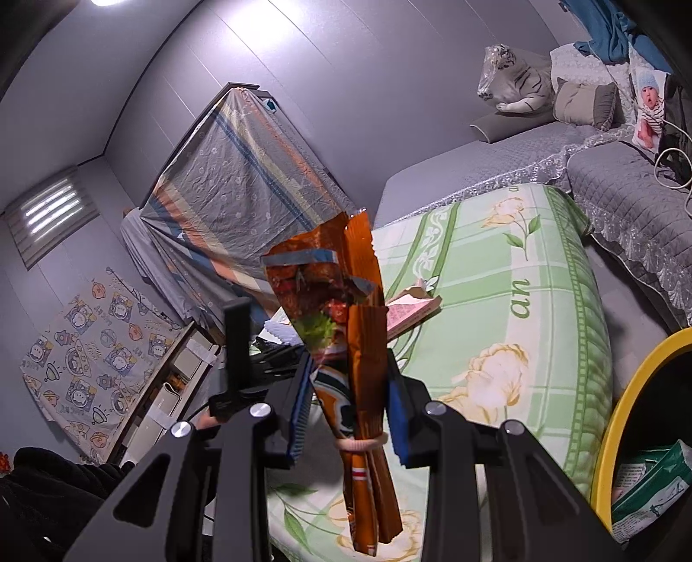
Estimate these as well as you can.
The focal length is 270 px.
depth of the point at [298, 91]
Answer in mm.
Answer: 1550 mm
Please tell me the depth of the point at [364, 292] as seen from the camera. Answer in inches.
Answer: 4.2 in
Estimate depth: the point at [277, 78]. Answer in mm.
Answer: 1489 mm
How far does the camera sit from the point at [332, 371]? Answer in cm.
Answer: 9.6 cm
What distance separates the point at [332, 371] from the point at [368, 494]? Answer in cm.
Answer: 5.1 cm
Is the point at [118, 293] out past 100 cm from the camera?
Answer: yes
